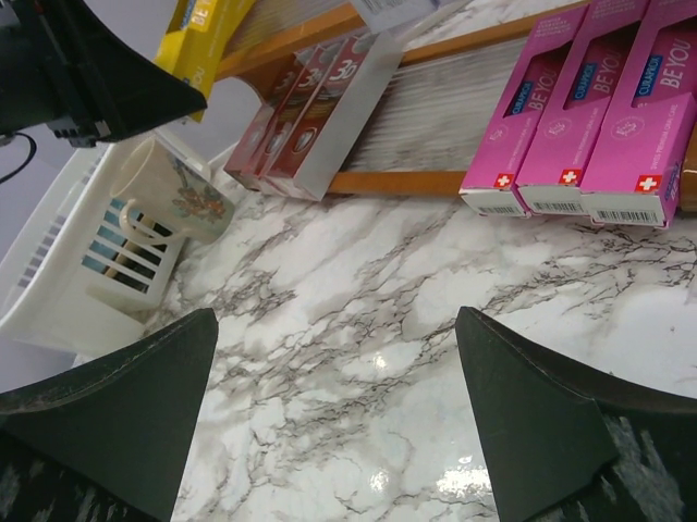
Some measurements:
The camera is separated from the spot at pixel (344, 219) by 44 cm.
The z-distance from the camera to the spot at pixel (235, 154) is 53 cm.
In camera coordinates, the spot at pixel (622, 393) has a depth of 7 cm.
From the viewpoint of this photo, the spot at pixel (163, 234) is 64 cm away.
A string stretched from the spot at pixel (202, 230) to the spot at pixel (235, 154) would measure 12 cm.
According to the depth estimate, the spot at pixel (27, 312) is 49 cm from the camera.
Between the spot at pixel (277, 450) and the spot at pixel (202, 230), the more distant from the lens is the spot at pixel (202, 230).
